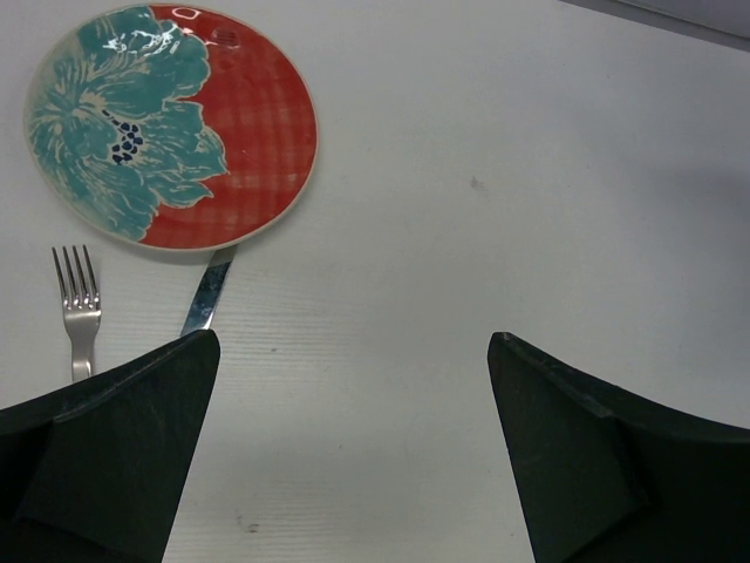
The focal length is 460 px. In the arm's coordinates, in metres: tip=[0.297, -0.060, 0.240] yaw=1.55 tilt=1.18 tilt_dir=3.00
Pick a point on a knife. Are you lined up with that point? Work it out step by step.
Knife: pixel (209, 299)
Going straight down, the gripper lands at: (283, 385)
Gap right in the image ≈ -0.061 m
Gap up in the image ≈ 0.065 m
Image right, in the arm's axes = (cos(yaw), sin(yaw)) = (cos(1.55), sin(1.55)) = (0.021, 1.000)
Image up, in the arm's axes = (-sin(yaw), cos(yaw)) = (-1.000, 0.021)
Move = gap right * image right + gap up * image up = -0.061 * (0.021, 1.000) + 0.065 * (-1.000, 0.021) = (-0.066, -0.060) m
New position = tip + move = (0.297, -0.060) + (-0.066, -0.060) = (0.231, -0.120) m
Distance to move = sqrt((-0.066)^2 + (-0.060)^2) = 0.089 m
Lined up (within 0.02 m)? 0.089 >= 0.02, so no
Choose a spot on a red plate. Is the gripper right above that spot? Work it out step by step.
Red plate: pixel (176, 117)
Going straight down, the gripper lands at: (283, 385)
Gap right in the image ≈ -0.101 m
Gap up in the image ≈ 0.212 m
Image right, in the arm's axes = (cos(yaw), sin(yaw)) = (cos(1.55), sin(1.55)) = (0.021, 1.000)
Image up, in the arm's axes = (-sin(yaw), cos(yaw)) = (-1.000, 0.021)
Move = gap right * image right + gap up * image up = -0.101 * (0.021, 1.000) + 0.212 * (-1.000, 0.021) = (-0.214, -0.097) m
New position = tip + move = (0.297, -0.060) + (-0.214, -0.097) = (0.083, -0.157) m
Distance to move = sqrt((-0.214)^2 + (-0.097)^2) = 0.235 m
Lined up (within 0.02 m)? 0.235 >= 0.02, so no
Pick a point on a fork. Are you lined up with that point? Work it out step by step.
Fork: pixel (77, 299)
Going straight down, the gripper lands at: (283, 385)
Gap right in the image ≈ -0.153 m
Gap up in the image ≈ 0.058 m
Image right, in the arm's axes = (cos(yaw), sin(yaw)) = (cos(1.55), sin(1.55)) = (0.021, 1.000)
Image up, in the arm's axes = (-sin(yaw), cos(yaw)) = (-1.000, 0.021)
Move = gap right * image right + gap up * image up = -0.153 * (0.021, 1.000) + 0.058 * (-1.000, 0.021) = (-0.061, -0.152) m
New position = tip + move = (0.297, -0.060) + (-0.061, -0.152) = (0.236, -0.212) m
Distance to move = sqrt((-0.061)^2 + (-0.152)^2) = 0.164 m
Lined up (within 0.02 m)? 0.164 >= 0.02, so no
